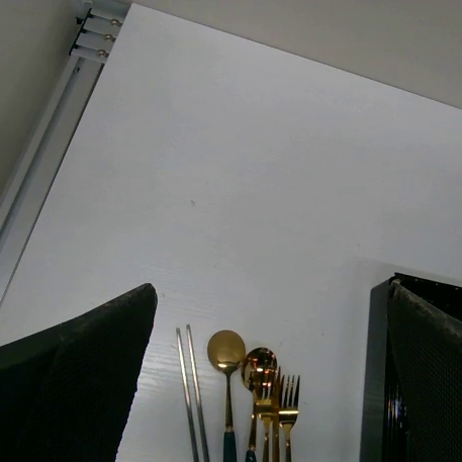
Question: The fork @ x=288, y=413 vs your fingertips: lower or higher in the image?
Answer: lower

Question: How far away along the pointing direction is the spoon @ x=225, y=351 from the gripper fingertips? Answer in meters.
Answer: 0.100

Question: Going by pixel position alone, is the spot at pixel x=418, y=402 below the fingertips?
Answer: yes

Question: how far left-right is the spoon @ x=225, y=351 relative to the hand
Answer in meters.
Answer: left by 0.058

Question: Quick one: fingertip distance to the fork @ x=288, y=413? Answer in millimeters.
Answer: 315

